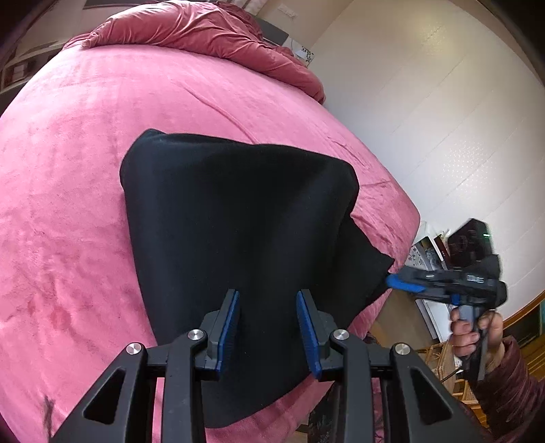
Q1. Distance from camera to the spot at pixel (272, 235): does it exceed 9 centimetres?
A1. yes

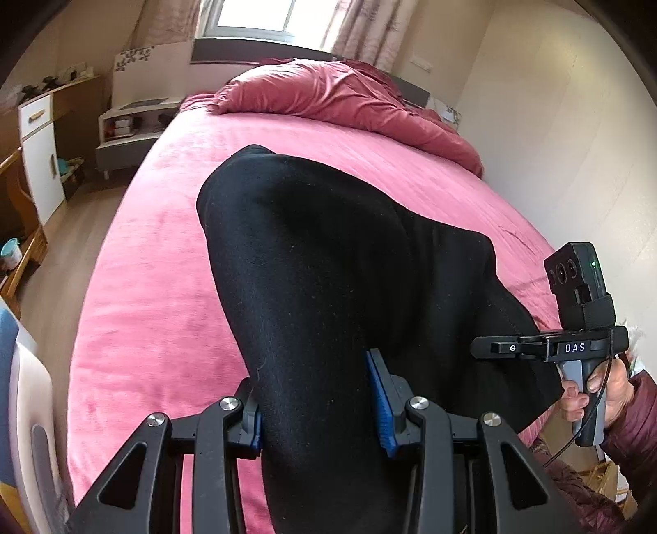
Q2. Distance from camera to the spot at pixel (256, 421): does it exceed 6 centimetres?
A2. yes

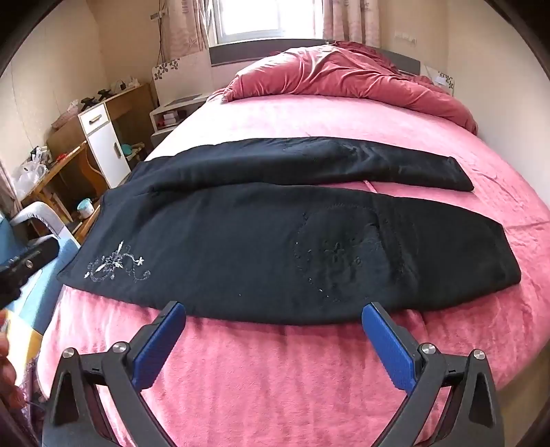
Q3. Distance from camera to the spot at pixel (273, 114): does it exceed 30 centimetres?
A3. yes

